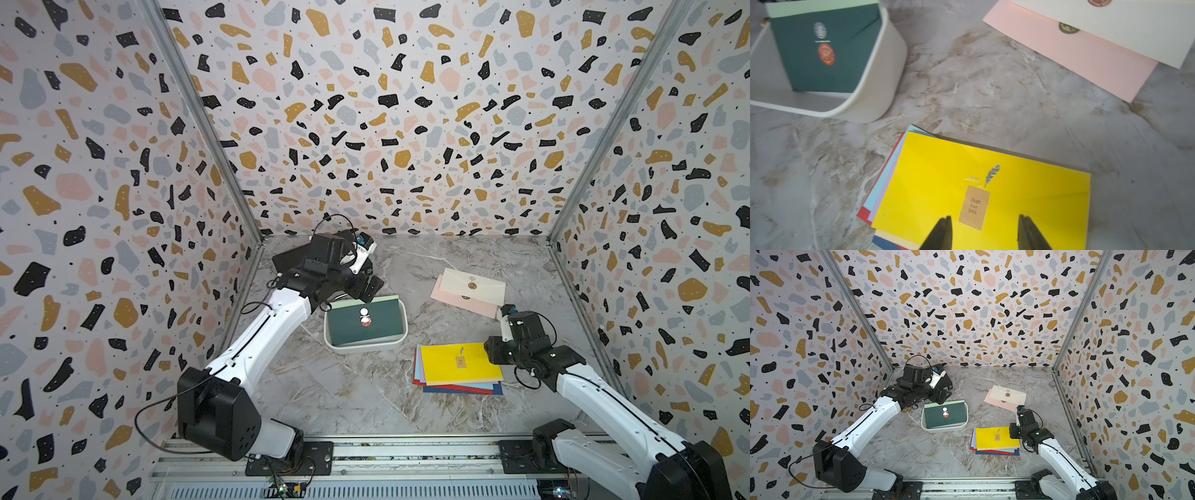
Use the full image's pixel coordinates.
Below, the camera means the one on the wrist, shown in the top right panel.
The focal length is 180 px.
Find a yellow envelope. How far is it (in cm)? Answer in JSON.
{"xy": [1010, 186], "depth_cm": 19.4}
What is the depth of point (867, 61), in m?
0.254
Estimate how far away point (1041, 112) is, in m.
0.216
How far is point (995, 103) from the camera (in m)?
0.234
